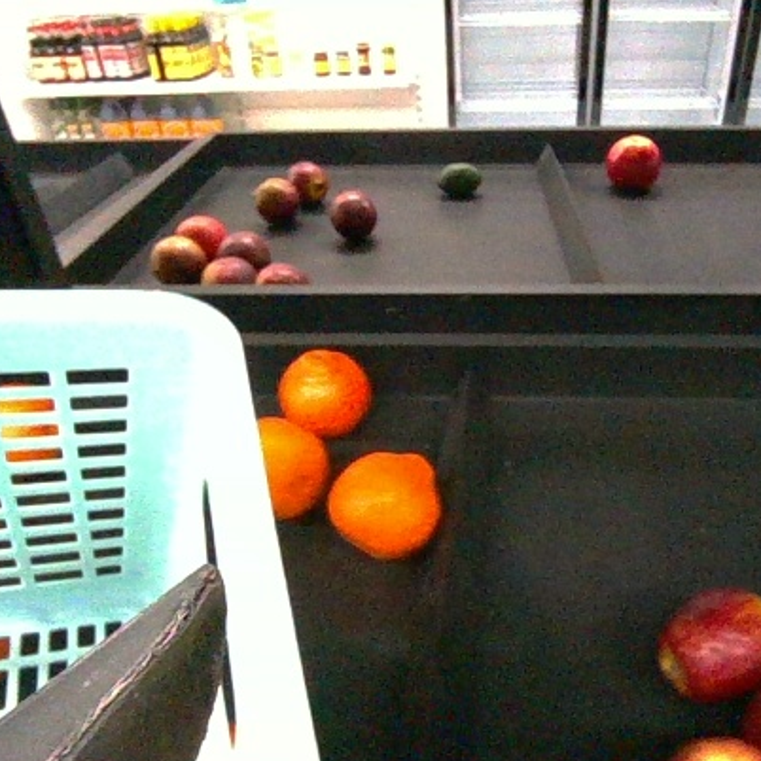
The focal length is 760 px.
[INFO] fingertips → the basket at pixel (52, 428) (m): 0.292
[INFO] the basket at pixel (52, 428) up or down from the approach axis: down
